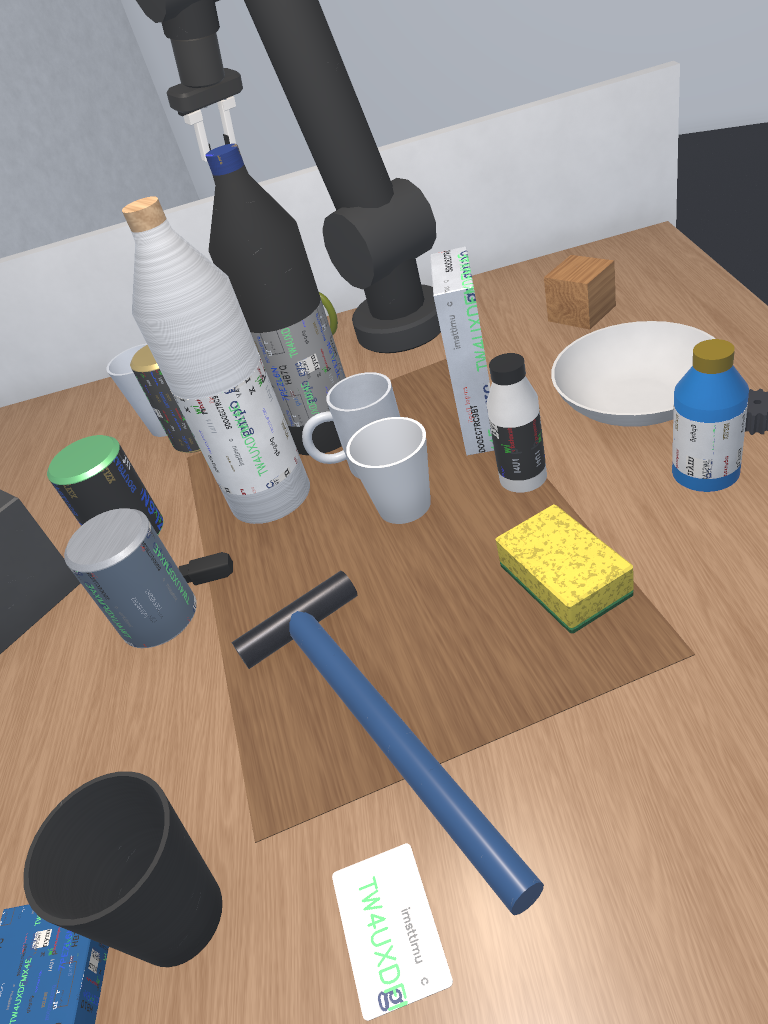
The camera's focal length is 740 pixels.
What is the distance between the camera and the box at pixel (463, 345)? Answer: 67.3 cm
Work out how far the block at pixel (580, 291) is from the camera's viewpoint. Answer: 85.4 cm
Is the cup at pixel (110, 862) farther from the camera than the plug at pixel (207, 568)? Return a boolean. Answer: false
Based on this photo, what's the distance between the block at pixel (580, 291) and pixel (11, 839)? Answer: 77.1 cm
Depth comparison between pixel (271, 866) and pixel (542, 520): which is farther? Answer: pixel (542, 520)
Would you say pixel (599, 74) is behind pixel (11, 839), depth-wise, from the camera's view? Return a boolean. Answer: true
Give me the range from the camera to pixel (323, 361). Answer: 76.0 cm
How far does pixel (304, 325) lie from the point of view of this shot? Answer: 72.7 cm
